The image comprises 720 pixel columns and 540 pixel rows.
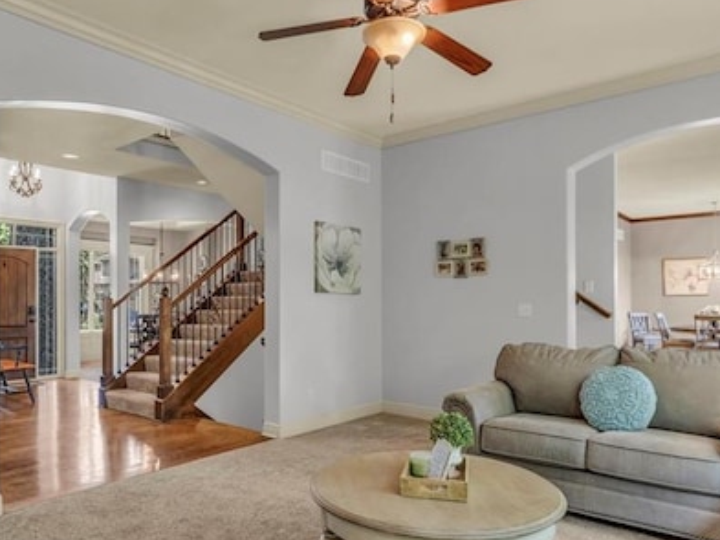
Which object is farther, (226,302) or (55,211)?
(55,211)

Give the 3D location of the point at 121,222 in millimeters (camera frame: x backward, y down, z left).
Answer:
(-8411, -723, 3647)

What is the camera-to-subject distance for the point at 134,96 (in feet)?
13.0

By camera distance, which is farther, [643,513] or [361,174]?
[361,174]

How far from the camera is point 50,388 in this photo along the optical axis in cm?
749

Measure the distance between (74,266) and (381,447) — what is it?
6553 mm

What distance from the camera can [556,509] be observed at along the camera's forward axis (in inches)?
85.7

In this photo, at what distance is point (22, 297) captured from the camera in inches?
331

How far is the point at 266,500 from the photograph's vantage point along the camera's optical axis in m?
3.39

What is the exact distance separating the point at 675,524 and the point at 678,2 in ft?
9.79

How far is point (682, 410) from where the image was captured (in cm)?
335

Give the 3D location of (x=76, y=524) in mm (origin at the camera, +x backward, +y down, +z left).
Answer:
(-2933, 1408, 1572)

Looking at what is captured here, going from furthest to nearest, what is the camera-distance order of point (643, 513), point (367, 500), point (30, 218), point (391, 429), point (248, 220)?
point (30, 218), point (248, 220), point (391, 429), point (643, 513), point (367, 500)

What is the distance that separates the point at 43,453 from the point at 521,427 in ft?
12.1

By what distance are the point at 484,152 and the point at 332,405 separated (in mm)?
2885

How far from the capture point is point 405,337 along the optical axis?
6.09 meters

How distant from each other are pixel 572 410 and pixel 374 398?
2761 mm

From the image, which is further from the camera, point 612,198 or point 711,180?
point 711,180

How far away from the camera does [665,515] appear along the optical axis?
9.85ft

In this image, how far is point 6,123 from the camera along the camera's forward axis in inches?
206

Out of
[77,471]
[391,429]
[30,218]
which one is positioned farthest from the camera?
[30,218]

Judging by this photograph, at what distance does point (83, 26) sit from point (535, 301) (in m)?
4.23

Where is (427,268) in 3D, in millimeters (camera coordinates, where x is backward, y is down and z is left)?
(-6016, -9, -682)
